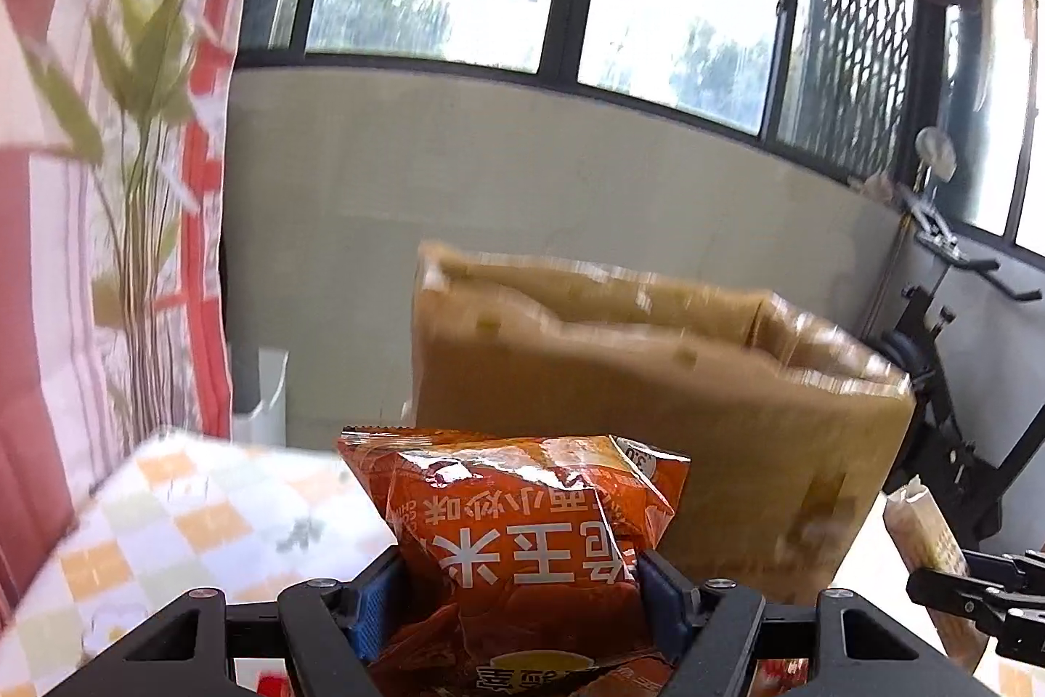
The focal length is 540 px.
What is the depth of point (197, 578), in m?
0.330
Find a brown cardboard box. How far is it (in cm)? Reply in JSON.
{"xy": [789, 421], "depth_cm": 24.9}
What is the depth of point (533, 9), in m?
1.201
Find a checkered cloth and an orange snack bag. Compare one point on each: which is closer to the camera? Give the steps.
Checkered cloth: pixel (196, 513), depth ~ 38.9 cm
Orange snack bag: pixel (519, 539), depth ~ 12.2 cm
Depths: 12.2 < 38.9
Answer: orange snack bag
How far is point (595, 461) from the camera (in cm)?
13.8
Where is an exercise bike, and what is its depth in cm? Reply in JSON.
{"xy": [966, 487], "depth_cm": 109.5}
